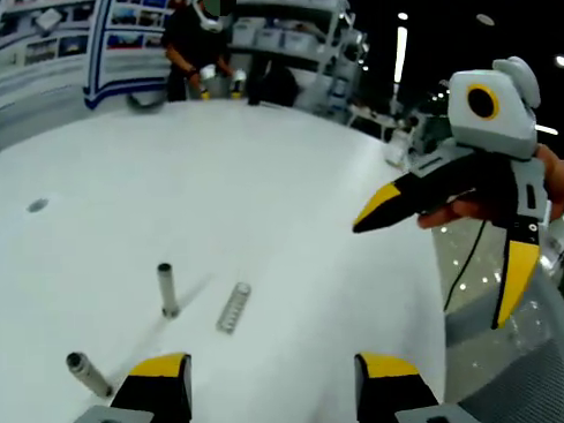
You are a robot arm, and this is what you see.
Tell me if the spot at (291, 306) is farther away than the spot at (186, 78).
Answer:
no
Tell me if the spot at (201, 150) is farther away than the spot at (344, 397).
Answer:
yes
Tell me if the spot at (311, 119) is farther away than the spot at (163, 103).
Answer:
yes
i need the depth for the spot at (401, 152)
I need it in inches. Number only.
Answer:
34.7
